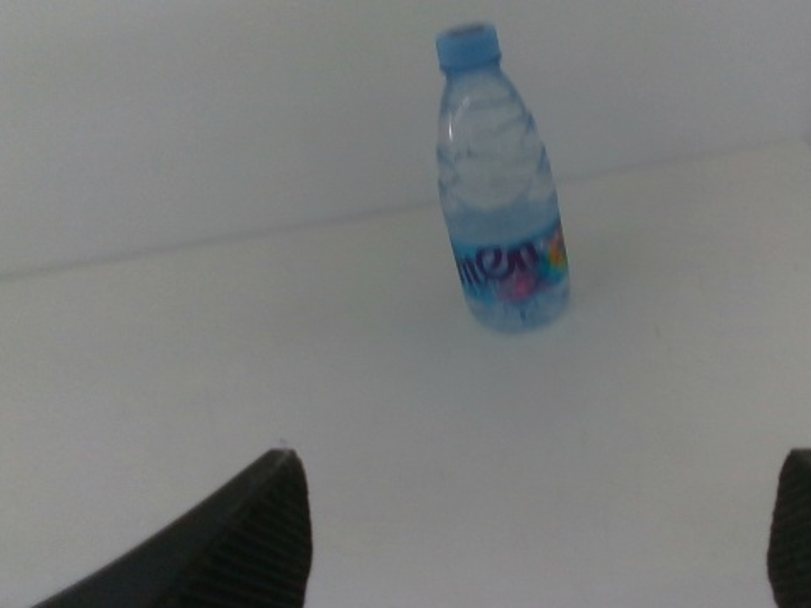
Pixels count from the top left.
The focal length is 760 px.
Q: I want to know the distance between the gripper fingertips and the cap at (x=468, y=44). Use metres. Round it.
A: 0.31
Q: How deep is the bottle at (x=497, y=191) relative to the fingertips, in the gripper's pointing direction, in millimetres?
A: 307
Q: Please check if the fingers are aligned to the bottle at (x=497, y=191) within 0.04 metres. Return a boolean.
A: true
